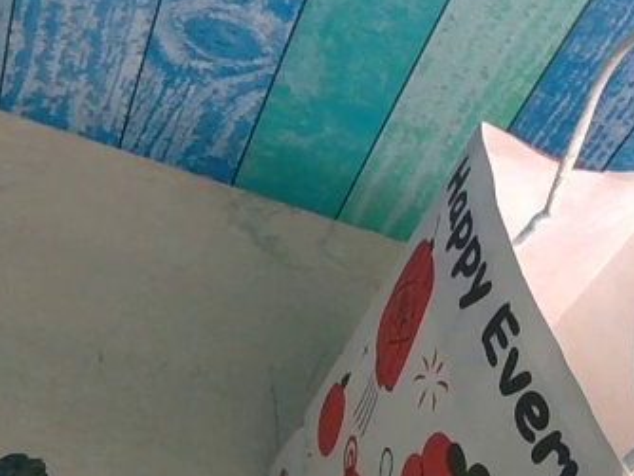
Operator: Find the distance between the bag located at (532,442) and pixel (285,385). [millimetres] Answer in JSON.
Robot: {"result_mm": 306}
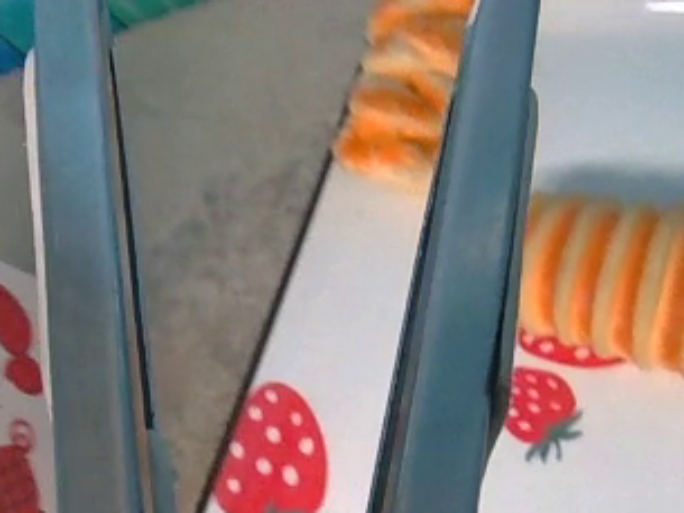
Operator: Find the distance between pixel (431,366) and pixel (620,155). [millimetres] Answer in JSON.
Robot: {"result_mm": 350}
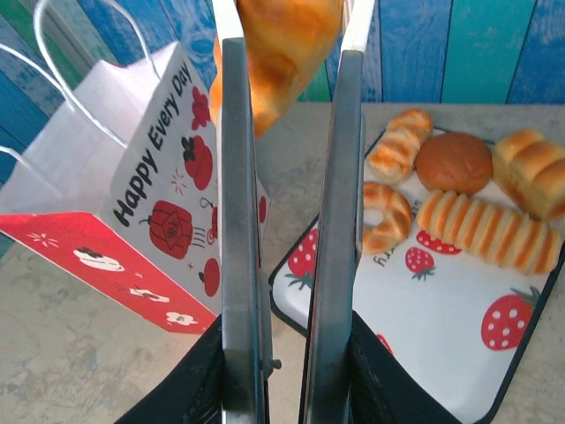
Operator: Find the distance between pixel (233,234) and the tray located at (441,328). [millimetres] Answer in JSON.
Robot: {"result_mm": 358}
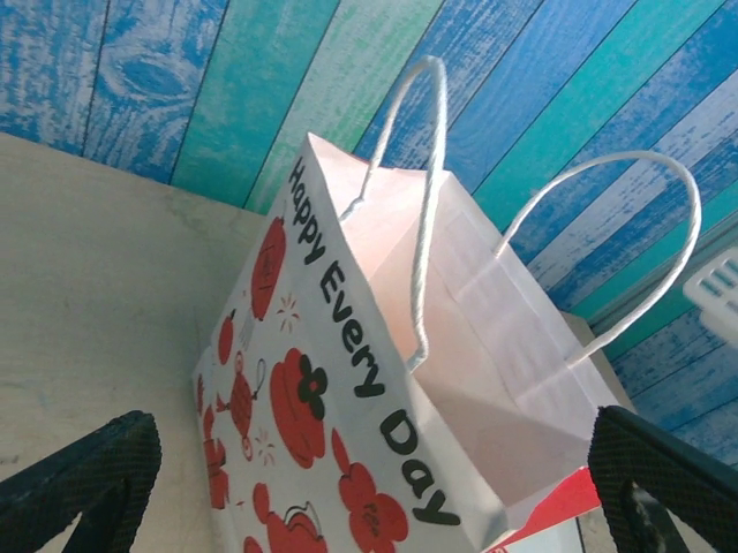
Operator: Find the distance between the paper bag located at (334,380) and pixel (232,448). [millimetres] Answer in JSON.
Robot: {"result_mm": 140}
